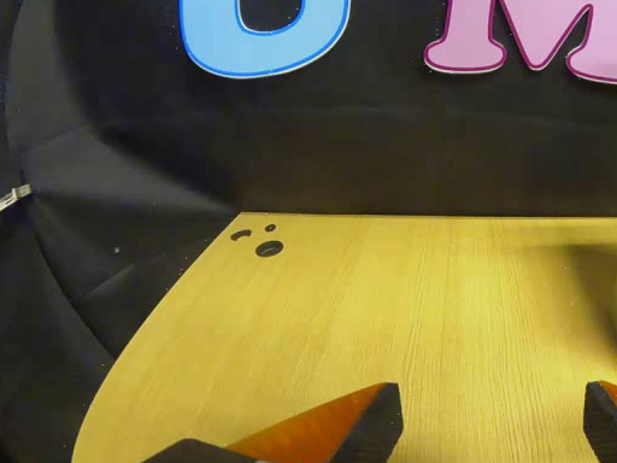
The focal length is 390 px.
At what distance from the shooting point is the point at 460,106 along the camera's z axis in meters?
0.492

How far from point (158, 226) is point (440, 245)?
615 millimetres

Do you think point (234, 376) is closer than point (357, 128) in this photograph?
Yes

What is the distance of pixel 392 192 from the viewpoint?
640mm

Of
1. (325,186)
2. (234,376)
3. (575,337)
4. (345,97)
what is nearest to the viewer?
(575,337)

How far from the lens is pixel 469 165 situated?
0.557 m

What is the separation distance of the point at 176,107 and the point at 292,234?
335 mm

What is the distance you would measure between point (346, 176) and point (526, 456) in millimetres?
531

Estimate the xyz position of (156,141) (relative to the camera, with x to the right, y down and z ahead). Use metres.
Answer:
(-0.312, -0.178, 0.693)

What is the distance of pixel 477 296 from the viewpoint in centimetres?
46.7

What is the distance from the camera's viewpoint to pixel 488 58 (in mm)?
428

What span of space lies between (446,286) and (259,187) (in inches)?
15.82

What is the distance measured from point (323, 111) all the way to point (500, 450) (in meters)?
0.546

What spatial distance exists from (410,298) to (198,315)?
1.028 feet

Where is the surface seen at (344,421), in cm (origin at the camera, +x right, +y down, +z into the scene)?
(0.5, 7.4, 12.1)

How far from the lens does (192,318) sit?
54.8 centimetres

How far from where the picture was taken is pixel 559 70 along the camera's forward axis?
402mm

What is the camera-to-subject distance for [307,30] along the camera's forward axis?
48.1 centimetres

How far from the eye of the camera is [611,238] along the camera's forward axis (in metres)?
0.491

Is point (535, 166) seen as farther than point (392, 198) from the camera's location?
No

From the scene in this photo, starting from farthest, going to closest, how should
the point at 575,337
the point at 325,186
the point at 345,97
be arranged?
the point at 325,186
the point at 345,97
the point at 575,337

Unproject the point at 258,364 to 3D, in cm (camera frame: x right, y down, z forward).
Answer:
(-7.4, 17.7, 44.8)

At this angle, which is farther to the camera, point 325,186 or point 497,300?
point 325,186
